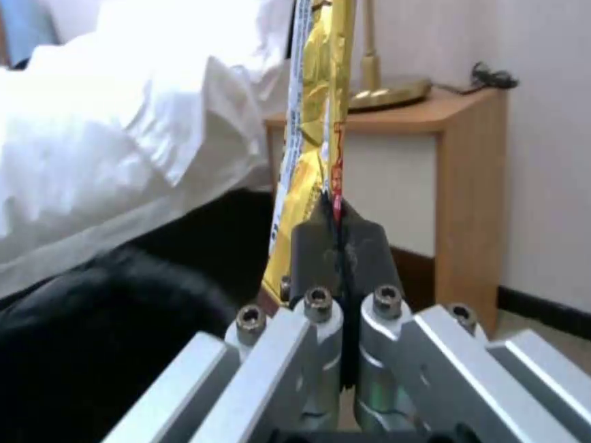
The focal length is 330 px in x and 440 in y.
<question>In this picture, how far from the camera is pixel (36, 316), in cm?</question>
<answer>It's roughly 21.6 centimeters from the lens.</answer>
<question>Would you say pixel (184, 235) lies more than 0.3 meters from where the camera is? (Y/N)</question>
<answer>Y</answer>
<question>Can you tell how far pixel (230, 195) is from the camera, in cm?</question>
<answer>Approximately 79.8 centimeters.</answer>
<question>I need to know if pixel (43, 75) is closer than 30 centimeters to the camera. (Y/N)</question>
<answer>N</answer>
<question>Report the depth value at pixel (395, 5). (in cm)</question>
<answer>Approximately 87.4 centimeters.</answer>
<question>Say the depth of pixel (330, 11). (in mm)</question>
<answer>Maybe 139 millimeters.</answer>
